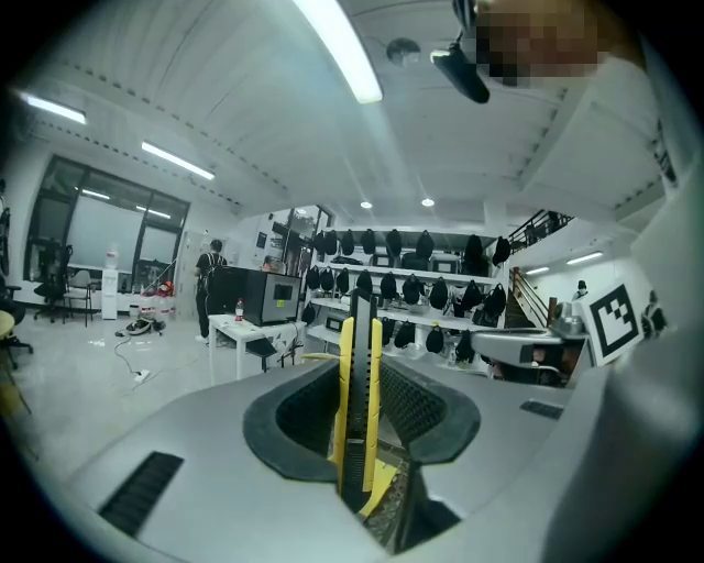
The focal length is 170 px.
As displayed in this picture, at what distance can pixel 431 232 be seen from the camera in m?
1.401

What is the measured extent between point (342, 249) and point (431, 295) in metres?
0.982

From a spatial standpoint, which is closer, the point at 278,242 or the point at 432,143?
the point at 432,143

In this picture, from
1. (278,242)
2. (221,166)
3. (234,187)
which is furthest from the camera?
(278,242)

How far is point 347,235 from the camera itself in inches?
66.54

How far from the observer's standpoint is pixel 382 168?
78.41 inches

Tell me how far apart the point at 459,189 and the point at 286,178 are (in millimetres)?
2712

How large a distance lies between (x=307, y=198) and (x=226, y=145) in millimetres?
1671

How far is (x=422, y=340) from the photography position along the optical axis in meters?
1.631

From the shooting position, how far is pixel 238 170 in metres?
1.916

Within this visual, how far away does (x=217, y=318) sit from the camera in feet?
4.012

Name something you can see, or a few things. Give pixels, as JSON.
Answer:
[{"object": "yellow utility knife", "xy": [360, 401]}]

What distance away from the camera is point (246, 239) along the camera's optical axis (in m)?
4.022

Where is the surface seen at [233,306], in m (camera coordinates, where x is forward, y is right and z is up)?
(1.403, -1.181, -0.264)

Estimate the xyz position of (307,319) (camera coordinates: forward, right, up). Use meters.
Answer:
(1.759, -0.518, -0.443)

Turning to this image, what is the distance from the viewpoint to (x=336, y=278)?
5.709ft

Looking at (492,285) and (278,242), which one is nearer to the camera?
(492,285)

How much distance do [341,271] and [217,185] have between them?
11.025ft
